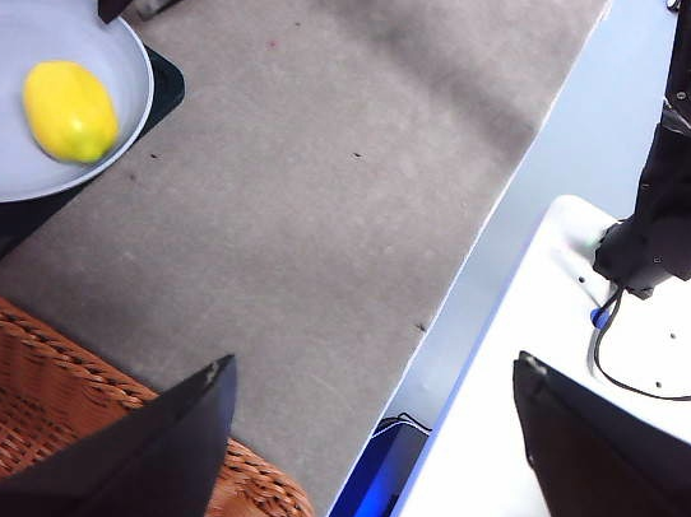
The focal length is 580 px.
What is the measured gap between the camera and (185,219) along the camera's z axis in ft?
1.481

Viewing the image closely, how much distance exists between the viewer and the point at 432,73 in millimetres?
573

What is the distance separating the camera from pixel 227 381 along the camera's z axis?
0.123 meters

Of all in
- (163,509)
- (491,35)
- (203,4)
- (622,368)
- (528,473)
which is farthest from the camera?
(491,35)

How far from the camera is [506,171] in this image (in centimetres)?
54.2

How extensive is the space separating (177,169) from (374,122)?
0.590 ft

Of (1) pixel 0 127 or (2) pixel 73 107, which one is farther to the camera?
(1) pixel 0 127

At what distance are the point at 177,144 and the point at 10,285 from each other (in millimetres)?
160

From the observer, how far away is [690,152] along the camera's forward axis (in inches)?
14.69

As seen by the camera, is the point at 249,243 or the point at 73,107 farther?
the point at 249,243

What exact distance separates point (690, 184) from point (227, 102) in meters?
0.367

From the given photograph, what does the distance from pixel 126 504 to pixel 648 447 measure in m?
0.077

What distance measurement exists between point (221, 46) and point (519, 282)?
338 mm

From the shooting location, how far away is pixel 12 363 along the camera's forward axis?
0.352 metres

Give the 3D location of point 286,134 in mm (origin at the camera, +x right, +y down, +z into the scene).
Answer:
(-51, -108, 504)

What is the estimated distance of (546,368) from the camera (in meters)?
0.119

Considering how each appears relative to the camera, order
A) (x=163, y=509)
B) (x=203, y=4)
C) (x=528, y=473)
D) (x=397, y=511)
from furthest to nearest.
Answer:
(x=203, y=4) → (x=528, y=473) → (x=397, y=511) → (x=163, y=509)

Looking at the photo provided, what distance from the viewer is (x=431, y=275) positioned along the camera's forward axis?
478 mm

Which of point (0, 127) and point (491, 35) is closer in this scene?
point (0, 127)

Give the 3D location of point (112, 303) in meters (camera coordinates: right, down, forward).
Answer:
(-0.161, 0.031, 0.413)

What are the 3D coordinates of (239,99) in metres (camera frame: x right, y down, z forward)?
(-0.092, -0.138, 0.509)

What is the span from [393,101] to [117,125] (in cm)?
24.4

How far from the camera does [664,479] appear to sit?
7.7 cm
